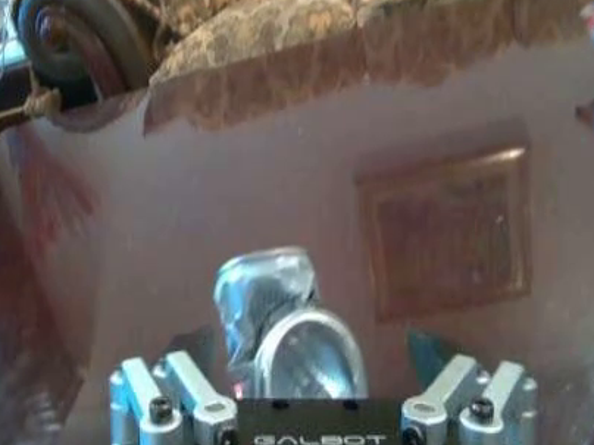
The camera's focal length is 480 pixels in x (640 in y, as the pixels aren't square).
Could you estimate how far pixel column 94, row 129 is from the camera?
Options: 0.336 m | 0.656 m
0.656 m
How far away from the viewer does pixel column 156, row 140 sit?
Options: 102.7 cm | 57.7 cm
57.7 cm
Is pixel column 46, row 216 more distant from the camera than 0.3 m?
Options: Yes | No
Yes
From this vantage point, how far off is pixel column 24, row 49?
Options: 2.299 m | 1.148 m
1.148 m
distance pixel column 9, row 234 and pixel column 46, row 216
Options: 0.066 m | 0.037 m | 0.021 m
0.037 m
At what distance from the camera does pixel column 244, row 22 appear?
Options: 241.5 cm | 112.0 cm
112.0 cm
